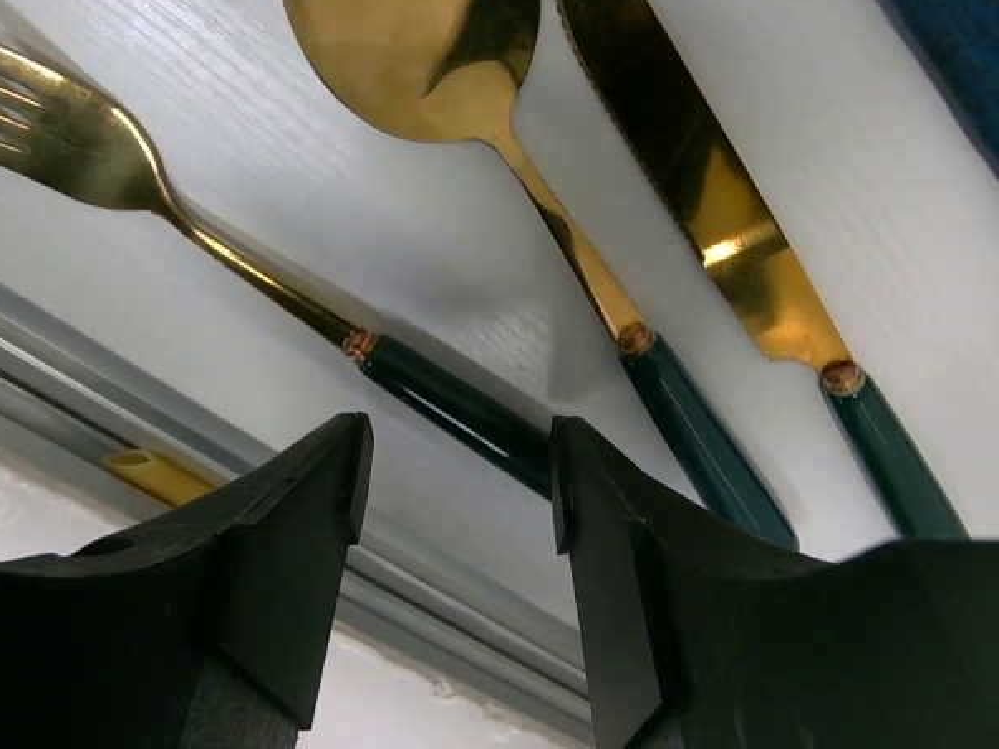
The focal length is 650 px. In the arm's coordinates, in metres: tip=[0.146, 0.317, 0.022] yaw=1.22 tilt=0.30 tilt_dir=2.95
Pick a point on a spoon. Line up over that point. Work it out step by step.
Spoon: at (419, 40)
Going straight down, the gripper lands at: (460, 412)
Offset right in the image ≈ -0.005 m
Offset up in the image ≈ 0.081 m
Image right, in the arm's axes = (cos(yaw), sin(yaw)) = (cos(1.22), sin(1.22)) = (0.344, 0.939)
Image up, in the arm's axes = (-sin(yaw), cos(yaw)) = (-0.939, 0.344)
Move = offset right × image right + offset up × image up = -0.005 × (0.344, 0.939) + 0.081 × (-0.939, 0.344) = (-0.078, 0.023) m
Target = tip + move = (0.146, 0.317) + (-0.078, 0.023) = (0.068, 0.340) m
Length of the move = √((-0.078)² + 0.023²) = 0.081 m
Lined up already (within 0.02 m)? 0.081 ≥ 0.02, so no
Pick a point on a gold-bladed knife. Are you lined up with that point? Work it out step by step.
Gold-bladed knife: at (655, 101)
Going straight down, the gripper lands at: (460, 412)
Offset right in the image ≈ 0.036 m
Offset up in the image ≈ 0.071 m
Image right, in the arm's axes = (cos(yaw), sin(yaw)) = (cos(1.22), sin(1.22)) = (0.344, 0.939)
Image up, in the arm's axes = (-sin(yaw), cos(yaw)) = (-0.939, 0.344)
Move = offset right × image right + offset up × image up = 0.036 × (0.344, 0.939) + 0.071 × (-0.939, 0.344) = (-0.054, 0.058) m
Target = tip + move = (0.146, 0.317) + (-0.054, 0.058) = (0.092, 0.375) m
Length of the move = √((-0.054)² + 0.058²) = 0.079 m
Lined up (within 0.02 m)? 0.079 ≥ 0.02, so no
